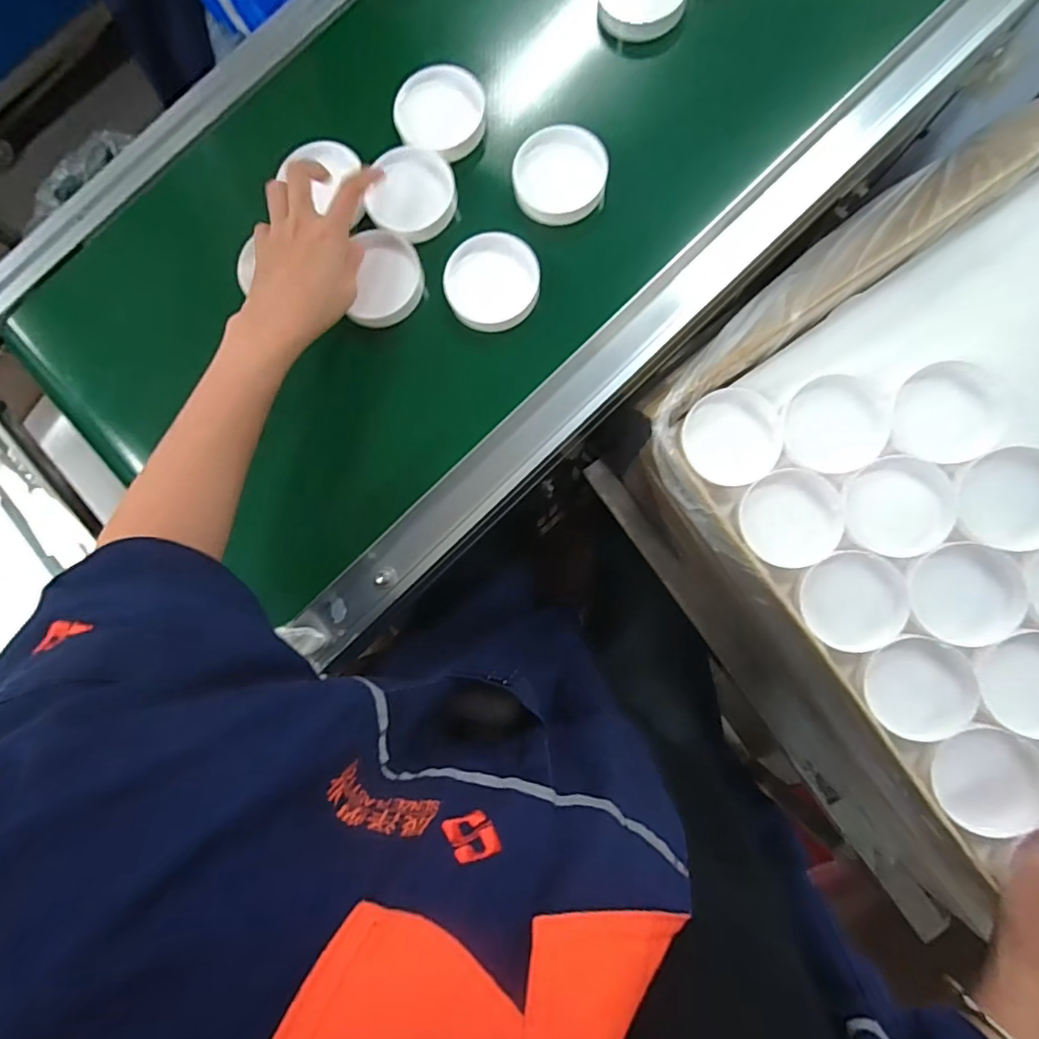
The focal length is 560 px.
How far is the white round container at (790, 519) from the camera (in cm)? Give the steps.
Endpoints: (737, 518), (843, 519)
Physical size: about 8.6 cm
Size in the image = sqrt((843 - 737)^2 + (519 - 518)^2) = 106 px
Depth = focal length * physical size / size in the image = 560 * 8.6 / 106 = 45.4 cm
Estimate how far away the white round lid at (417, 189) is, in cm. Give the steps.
Endpoints: (412, 146), (412, 243)
Physical size: about 8.5 cm
Size in the image = 243 - 146 = 97 px
Depth = focal length * physical size / size in the image = 560 * 8.5 / 97 = 49.1 cm
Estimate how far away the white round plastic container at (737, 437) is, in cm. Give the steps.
Endpoints: (679, 437), (782, 437)
Physical size: about 8.4 cm
Size in the image = 782 - 679 = 103 px
Depth = focal length * physical size / size in the image = 560 * 8.4 / 103 = 45.7 cm
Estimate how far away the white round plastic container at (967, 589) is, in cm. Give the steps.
Endpoints: (907, 593), (1026, 593)
Physical size: about 9.0 cm
Size in the image = 1026 - 907 = 119 px
Depth = focal length * physical size / size in the image = 560 * 9.0 / 119 = 42.4 cm
